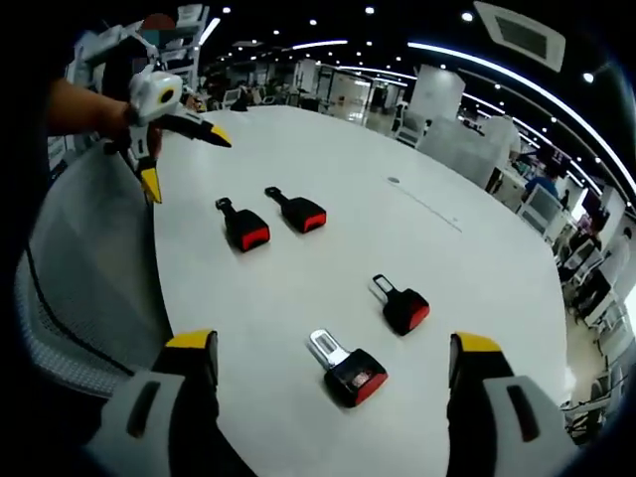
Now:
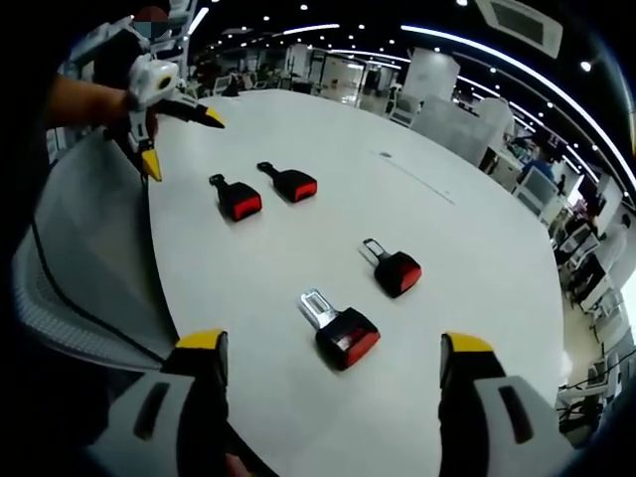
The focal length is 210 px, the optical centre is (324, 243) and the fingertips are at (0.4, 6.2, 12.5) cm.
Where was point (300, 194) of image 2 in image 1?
[309, 225]
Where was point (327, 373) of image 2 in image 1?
[335, 410]
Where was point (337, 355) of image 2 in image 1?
[345, 394]
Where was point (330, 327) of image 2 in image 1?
[339, 367]
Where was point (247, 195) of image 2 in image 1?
[255, 225]
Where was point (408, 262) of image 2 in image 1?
[417, 300]
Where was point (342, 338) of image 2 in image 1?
[351, 378]
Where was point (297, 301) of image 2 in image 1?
[306, 340]
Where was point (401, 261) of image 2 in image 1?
[410, 299]
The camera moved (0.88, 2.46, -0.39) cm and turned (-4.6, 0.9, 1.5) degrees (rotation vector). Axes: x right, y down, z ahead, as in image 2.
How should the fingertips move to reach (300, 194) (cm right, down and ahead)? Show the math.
In image 1: (309, 225)
Lens distortion: too large to triangulate
Depth by eye ≈ 32.5 cm
Right of the camera ≈ -3.8 cm
Down from the camera ≈ -7.8 cm
From the fingertips = (right, down, depth) − fingertips = (-3.8, -7.8, 32.5) − (0.4, 6.2, 12.5) = (-4.2, -14.0, 20.0) cm
Between the fingers? no
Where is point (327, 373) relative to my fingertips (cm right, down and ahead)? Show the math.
In image 1: (335, 410)
Lens distortion: too large to triangulate
Depth by eye ≈ 16.9 cm
Right of the camera ≈ 0.2 cm
Down from the camera ≈ 12.1 cm
From the fingertips = (right, down, depth) − fingertips = (0.2, 12.1, 16.9) − (0.4, 6.2, 12.5) = (-0.2, 5.9, 4.4) cm
Between the fingers? no
